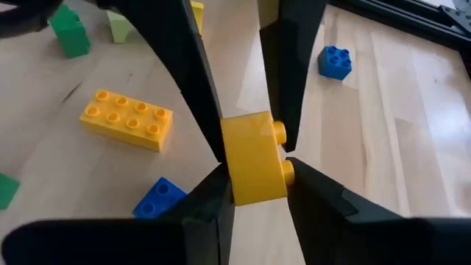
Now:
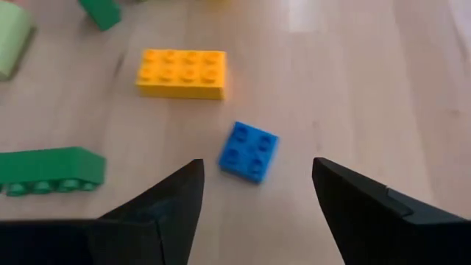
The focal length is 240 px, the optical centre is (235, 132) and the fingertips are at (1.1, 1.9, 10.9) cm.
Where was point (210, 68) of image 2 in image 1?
[154, 123]
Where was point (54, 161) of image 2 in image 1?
out of view
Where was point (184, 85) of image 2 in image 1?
[124, 132]
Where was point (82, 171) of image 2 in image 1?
out of view
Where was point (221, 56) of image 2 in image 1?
[168, 115]
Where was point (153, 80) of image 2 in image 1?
[96, 120]
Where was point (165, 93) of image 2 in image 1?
[105, 133]
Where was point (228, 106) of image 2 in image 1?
[162, 159]
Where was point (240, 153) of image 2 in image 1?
[154, 209]
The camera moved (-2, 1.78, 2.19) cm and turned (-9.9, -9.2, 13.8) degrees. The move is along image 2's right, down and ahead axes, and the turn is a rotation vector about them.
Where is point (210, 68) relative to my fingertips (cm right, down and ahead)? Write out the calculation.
Match in image 1: (154, 123)
Lens distortion: small
Without the rotation = (154, 123) rotated by (9.9, 9.2, -13.8) degrees = (189, 97)
Disparity in y = 97 - 68 = 29 px
Pixels from centre = 97 - 132 = -35 px
Depth = (focal length * move down - pixels from centre * move ahead) / disparity = (240 * 1.78 - (-35) * 2.19) / 29 = (427.2 - (-76.65)) / 29 = 503.85 / 29 = 17.4 cm
Right of the camera = (x - centre x) * depth / focal length = (210 - 235) * 17.4 / 240 = -1.8 cm
Down from the camera = (y - centre y) * depth / focal length = (68 - 132) * 17.4 / 240 = -4.6 cm
Offset = (right, down, depth) - fingertips = (-1.8, -4.6, 17.4) - (1.1, 1.9, 10.9) = (-2.9, -6.5, 6.5) cm
Would closing now pinch that exact spot? no
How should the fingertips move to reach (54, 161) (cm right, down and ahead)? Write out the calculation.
Match in image 1: out of view, so can't triangulate
Estimated depth ≈ 14.1 cm
Right of the camera ≈ -10.8 cm
Down from the camera ≈ 1.7 cm
Offset = (right, down, depth) - fingertips = (-10.8, 1.7, 14.1) - (1.1, 1.9, 10.9) = (-11.9, -0.2, 3.2) cm
Would closing now pinch that exact spot? no
